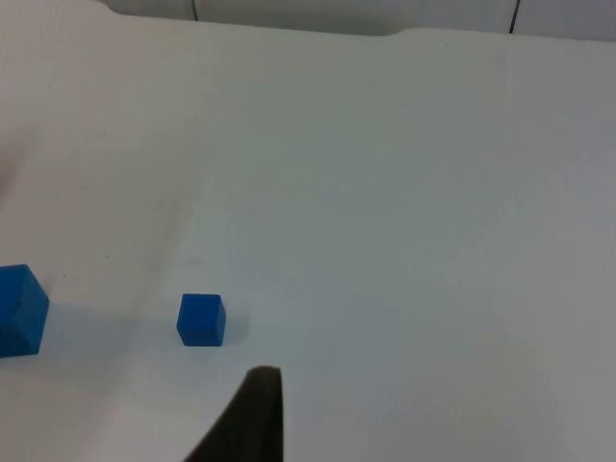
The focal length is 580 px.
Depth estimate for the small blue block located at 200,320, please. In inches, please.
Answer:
Close to 14.1 inches.
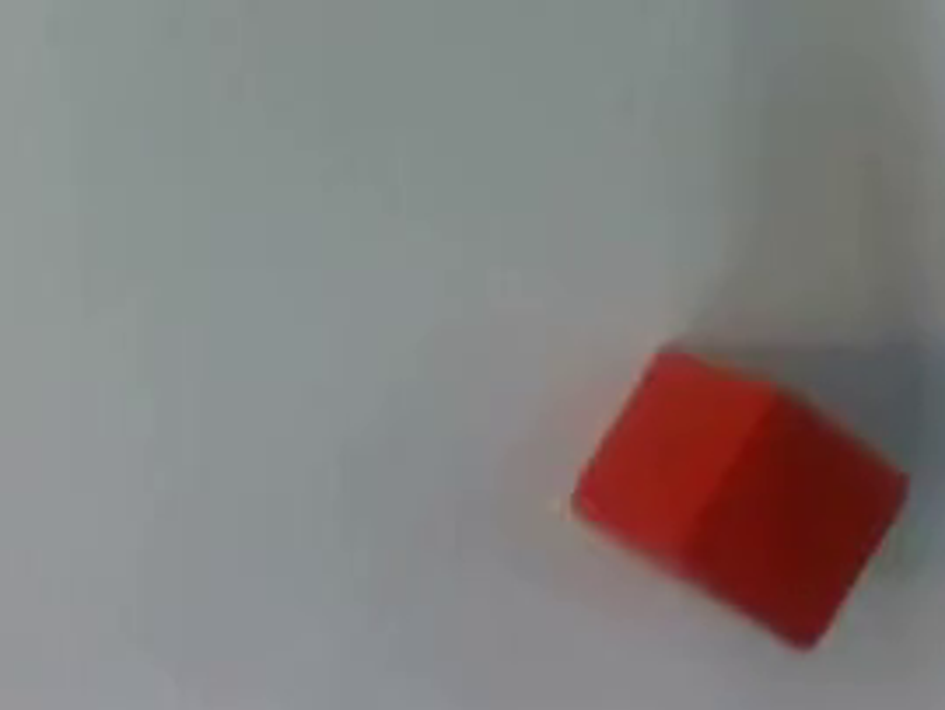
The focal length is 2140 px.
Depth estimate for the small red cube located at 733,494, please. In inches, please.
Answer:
Close to 11.9 inches.
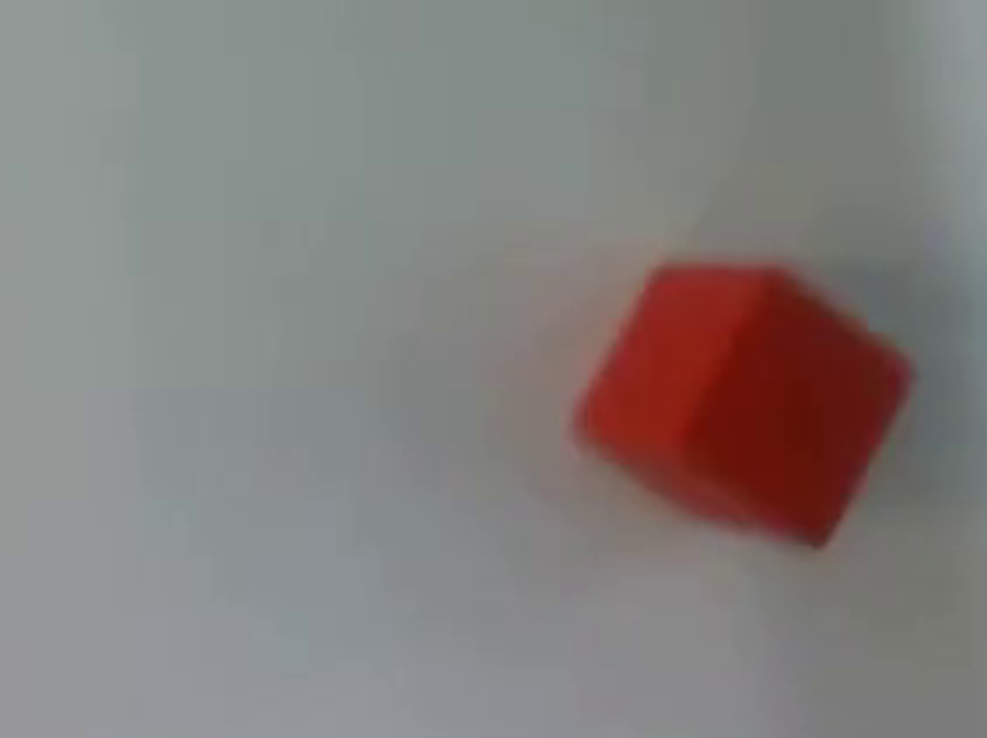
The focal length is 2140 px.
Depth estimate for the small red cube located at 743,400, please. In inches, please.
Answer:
Close to 12.0 inches.
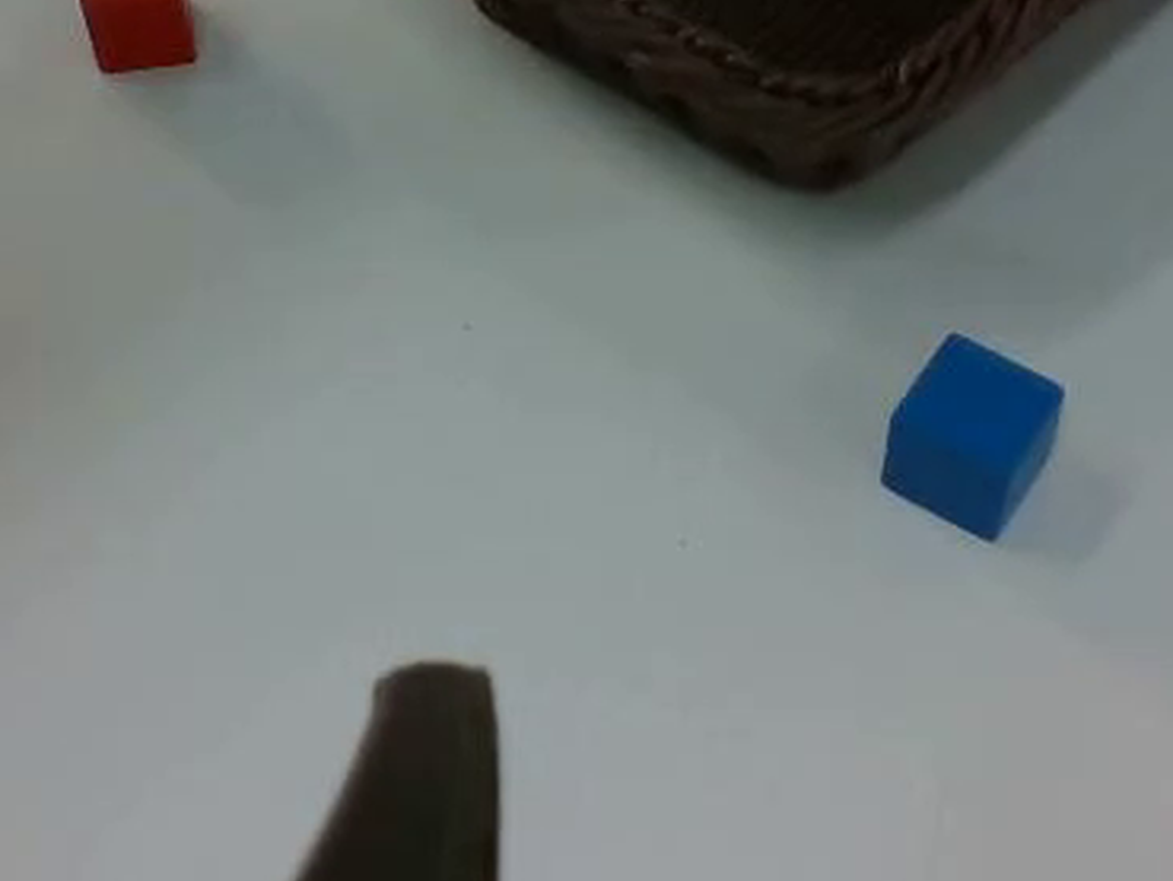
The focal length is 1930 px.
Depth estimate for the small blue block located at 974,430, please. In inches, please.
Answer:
Close to 17.4 inches.
